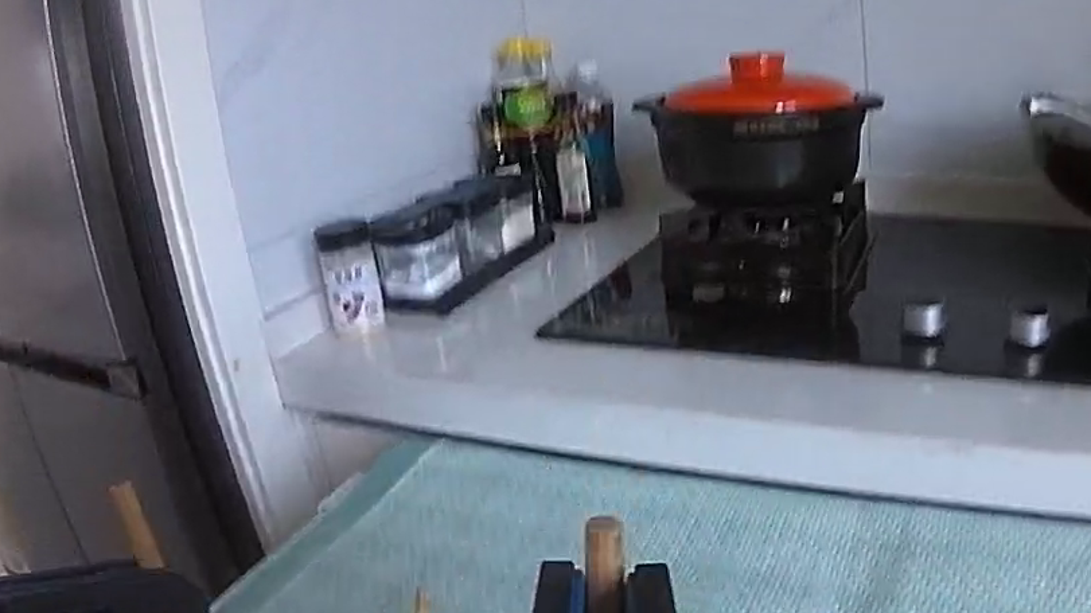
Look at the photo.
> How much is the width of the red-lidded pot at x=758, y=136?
~19.7 centimeters
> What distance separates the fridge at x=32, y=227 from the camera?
~80.7 centimeters
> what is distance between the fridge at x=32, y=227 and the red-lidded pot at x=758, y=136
~82.2 centimeters
